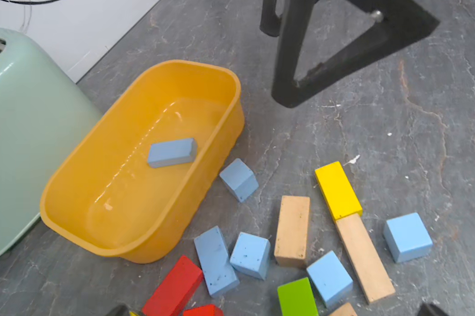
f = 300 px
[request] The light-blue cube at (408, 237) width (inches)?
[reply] Maybe 1.4 inches.
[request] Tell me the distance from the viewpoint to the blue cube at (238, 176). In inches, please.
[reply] Maybe 13.5 inches.
